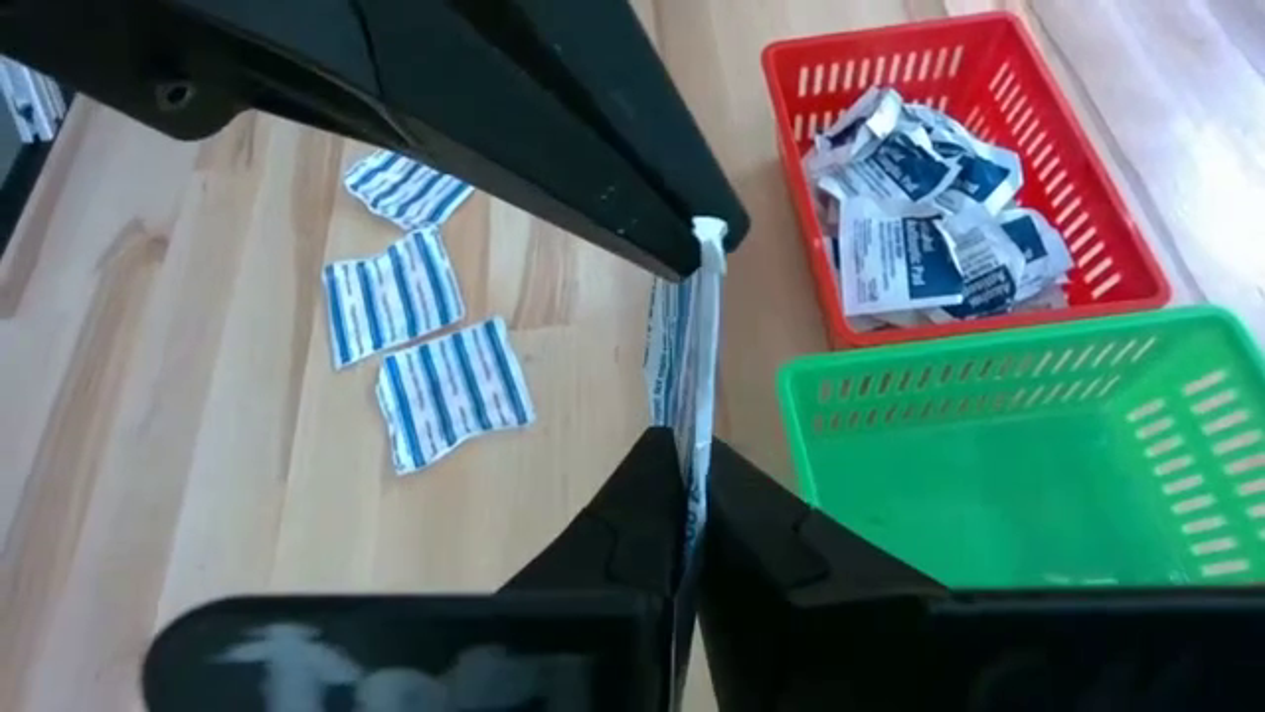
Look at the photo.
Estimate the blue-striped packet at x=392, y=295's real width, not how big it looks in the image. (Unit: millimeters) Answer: 64
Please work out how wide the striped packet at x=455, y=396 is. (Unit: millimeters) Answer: 63
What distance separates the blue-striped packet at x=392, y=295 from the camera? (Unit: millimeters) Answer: 312
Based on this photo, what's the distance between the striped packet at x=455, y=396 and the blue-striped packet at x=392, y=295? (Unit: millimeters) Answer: 67
